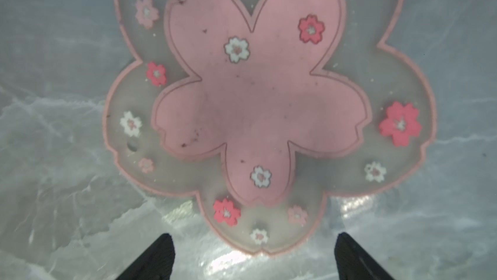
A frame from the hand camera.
Is the pink blossom coaster at (263, 114) less than 12 cm away from the gripper tips or not?
Answer: Yes
